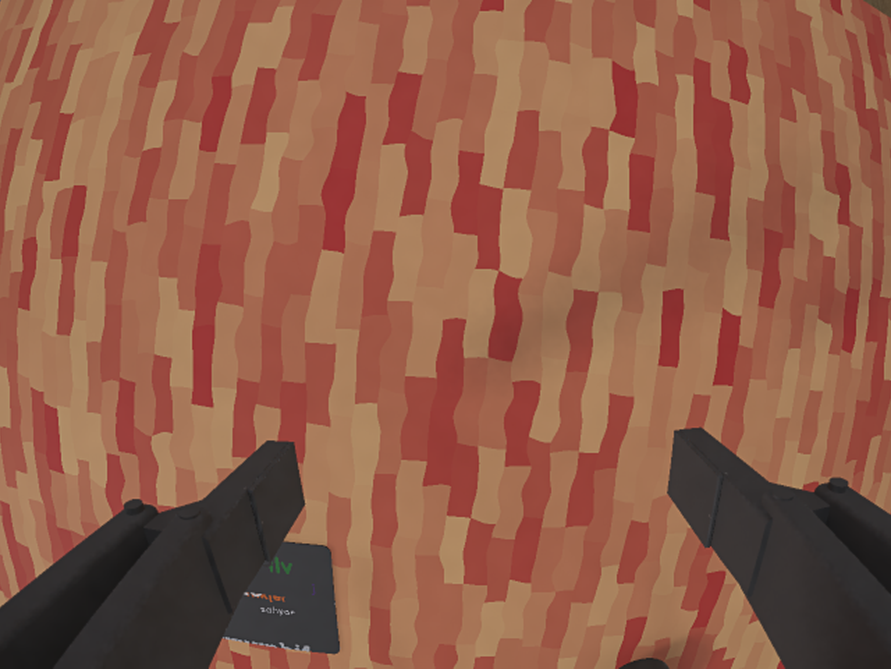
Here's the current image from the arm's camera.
**Question:** Looking at this photo, what's the depth of the card? Reply in plain English.
**Answer:** About 16.6 cm from the camera.

**Question:** what's the side-to-side gap from the fingers to the card
Reply in plain English.
**Answer:** It comes to 7.7 cm to the left.

**Question:** So is the spot at (656,530) left of the fingers, or right of them? Reply in plain English.
**Answer:** Right, that's it.

